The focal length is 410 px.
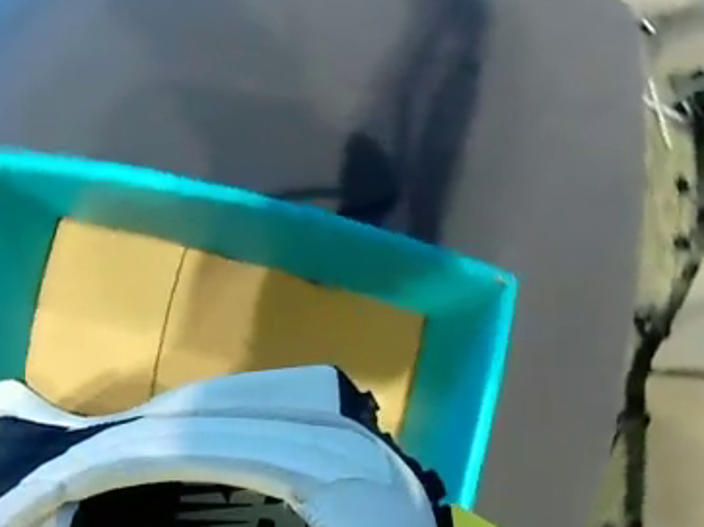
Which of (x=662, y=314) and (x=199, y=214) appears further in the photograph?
(x=662, y=314)

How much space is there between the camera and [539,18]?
1.475 feet

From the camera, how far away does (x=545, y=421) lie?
337 millimetres

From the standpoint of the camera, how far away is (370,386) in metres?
0.320

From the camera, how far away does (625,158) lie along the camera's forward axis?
1.375 feet

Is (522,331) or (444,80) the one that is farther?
(444,80)

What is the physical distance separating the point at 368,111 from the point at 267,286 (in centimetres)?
18.9

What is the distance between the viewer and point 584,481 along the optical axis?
1.076 ft

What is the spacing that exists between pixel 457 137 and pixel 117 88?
0.358 meters

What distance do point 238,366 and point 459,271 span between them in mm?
194

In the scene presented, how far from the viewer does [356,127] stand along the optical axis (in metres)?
0.374

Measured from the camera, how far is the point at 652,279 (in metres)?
1.253

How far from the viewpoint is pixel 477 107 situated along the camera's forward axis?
39.8 centimetres

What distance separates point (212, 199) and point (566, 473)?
39.1 centimetres

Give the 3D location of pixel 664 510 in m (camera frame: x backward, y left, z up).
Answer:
(-0.847, -0.982, -0.752)

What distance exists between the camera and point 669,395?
0.944m

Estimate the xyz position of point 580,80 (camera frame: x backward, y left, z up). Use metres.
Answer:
(-0.434, -0.272, 0.252)

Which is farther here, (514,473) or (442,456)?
(514,473)

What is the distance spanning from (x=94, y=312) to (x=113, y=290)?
26mm

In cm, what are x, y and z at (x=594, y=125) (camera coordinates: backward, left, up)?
(-42.0, -27.9, 18.4)

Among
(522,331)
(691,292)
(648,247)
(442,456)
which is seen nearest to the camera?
(442,456)

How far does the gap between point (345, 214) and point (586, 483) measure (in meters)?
0.361

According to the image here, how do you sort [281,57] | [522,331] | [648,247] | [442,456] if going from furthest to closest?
[648,247]
[281,57]
[522,331]
[442,456]
